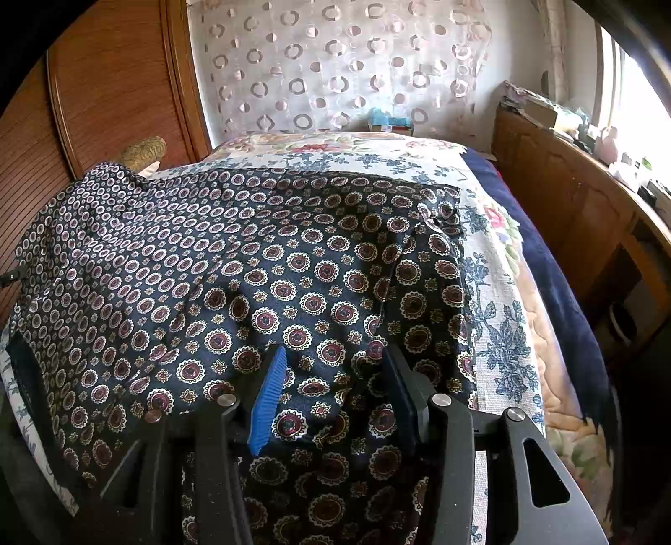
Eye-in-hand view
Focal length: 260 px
Q: Is pixel (x=244, y=330) nearer to the camera than pixel (x=318, y=459), or the other way round?
A: pixel (x=318, y=459)
Q: Tell me the distance from the viewpoint to pixel (x=435, y=305). Round it. Don't use digits.
A: fifteen centimetres
Q: Figure out whether pixel (x=253, y=80) or pixel (x=218, y=389) is nearer the camera.
A: pixel (x=218, y=389)
Q: Would you say pixel (x=168, y=102) is behind pixel (x=415, y=69), depth-wise, from the camera's view? True or false?
A: false
Q: Compute the norm of the vector from pixel (x=244, y=330) to pixel (x=168, y=102). Round it. Don't use digits.
A: one hundred forty-six centimetres
Q: What's the as-the-crow-flies distance from pixel (x=253, y=80) to pixel (x=218, y=389)? Round it. Don't use digits.
A: two hundred forty centimetres
Q: In three-dimensional space, how far apart are pixel (x=415, y=69) and pixel (x=435, y=305)? Round it. Don't use digits.
A: two hundred sixteen centimetres
